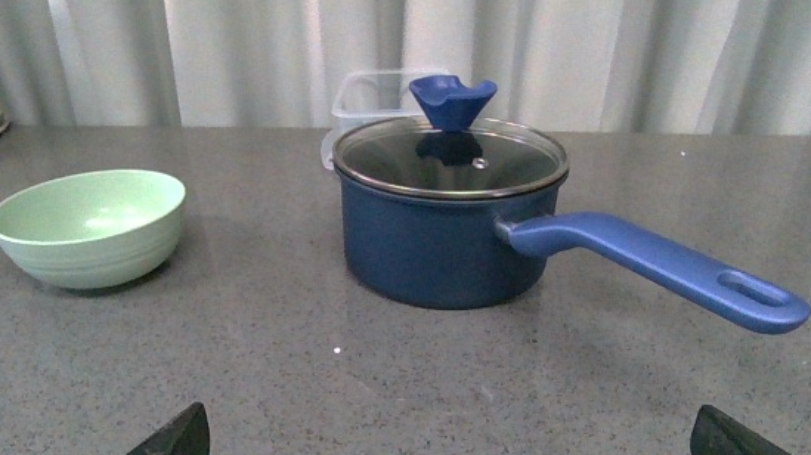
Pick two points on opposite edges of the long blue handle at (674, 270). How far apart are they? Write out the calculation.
Physical size ≈ 15.9 cm
Edges: (523, 220), (808, 315)
Size in the image = √((808 − 523)² + (315 − 220)²) = 300 px
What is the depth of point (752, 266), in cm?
47.3
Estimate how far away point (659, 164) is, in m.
0.678
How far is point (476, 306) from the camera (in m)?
0.416
